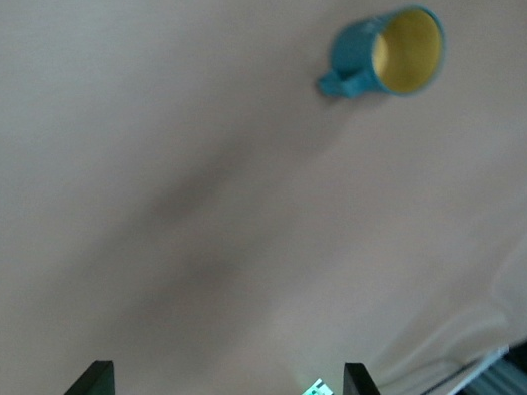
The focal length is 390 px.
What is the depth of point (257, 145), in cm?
45.3
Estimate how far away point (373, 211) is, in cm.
53.3
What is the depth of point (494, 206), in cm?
60.1
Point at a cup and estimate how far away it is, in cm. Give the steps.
Position in the image: (390, 53)
Opposite edges: (320, 77), (444, 39)
Size in pixels = √((444 − 320)² + (77 − 39)²) = 130 px
True size ≈ 13.0 cm
Distance from the camera = focal length × true size ÷ size in pixels = 390 × 13.0 ÷ 130 = 39.0 cm
